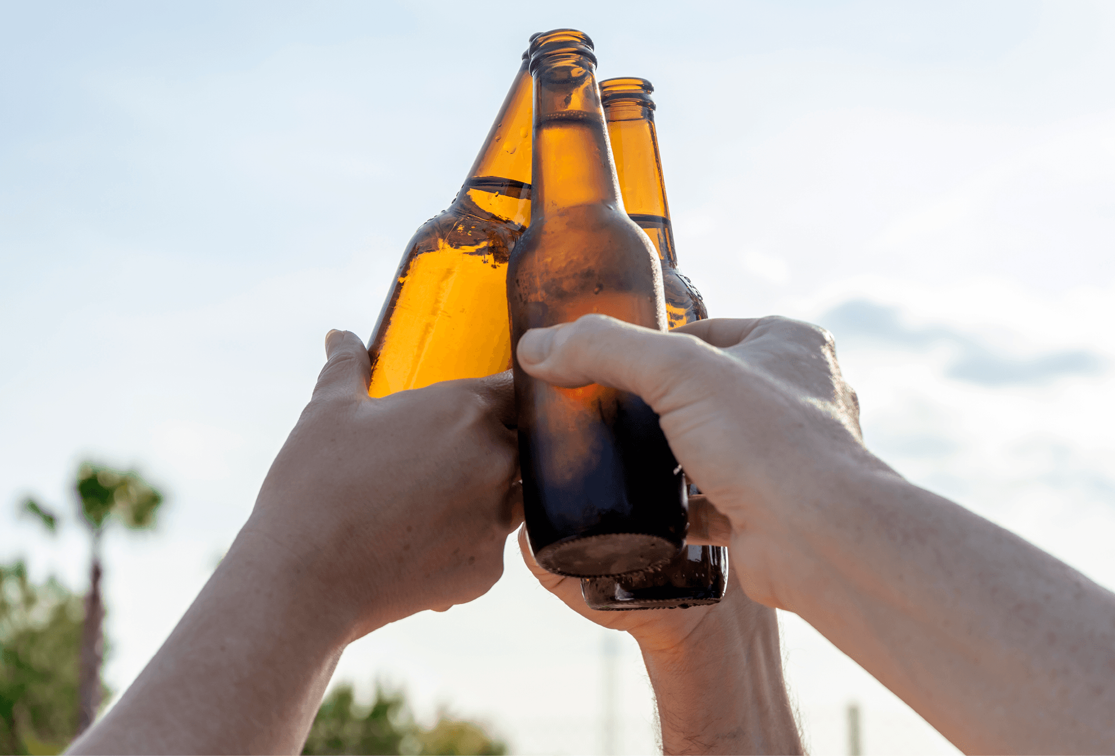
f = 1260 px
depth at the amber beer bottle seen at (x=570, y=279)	50.3 cm
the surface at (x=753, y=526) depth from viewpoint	44.2 cm
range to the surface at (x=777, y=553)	43.6 cm
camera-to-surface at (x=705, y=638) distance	64.4 cm
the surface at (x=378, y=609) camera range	49.7 cm
